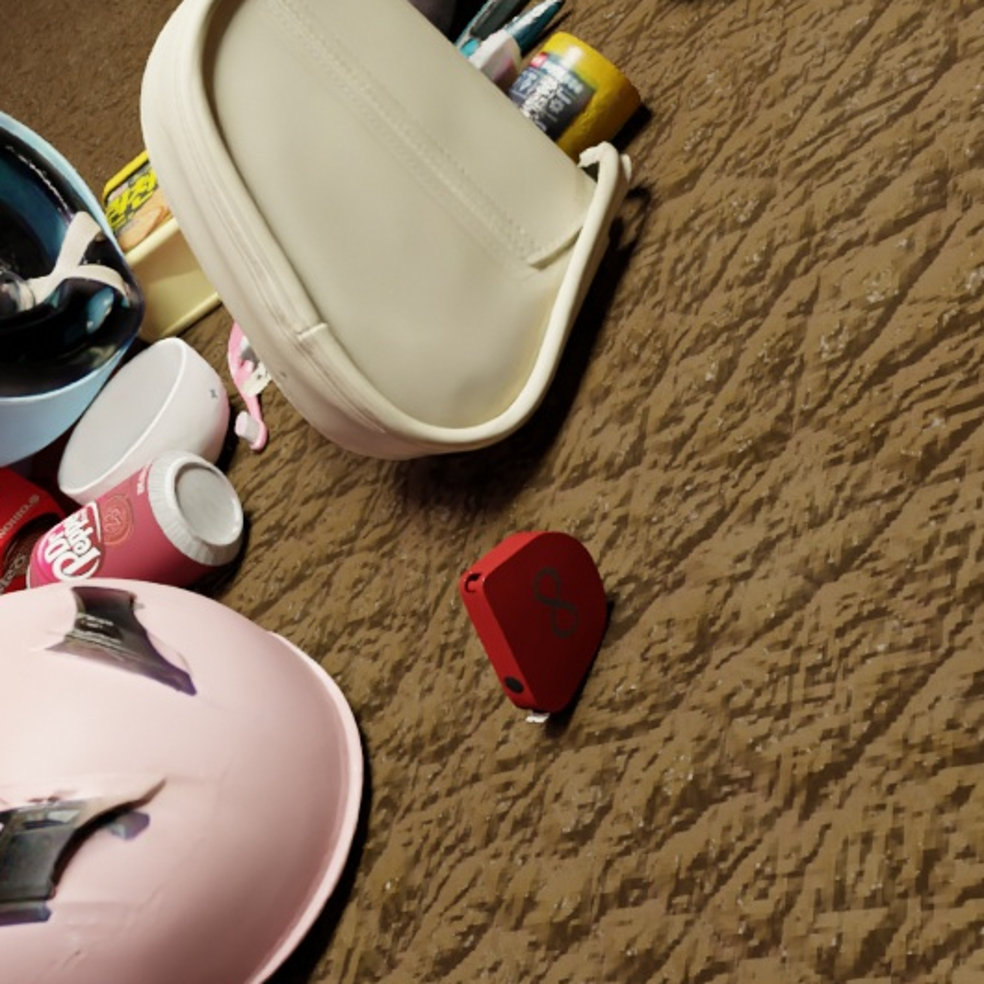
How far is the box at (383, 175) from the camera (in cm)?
86.8
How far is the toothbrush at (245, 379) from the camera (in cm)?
95.0
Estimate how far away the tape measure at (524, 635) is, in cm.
61.1
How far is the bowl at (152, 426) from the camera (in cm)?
94.1
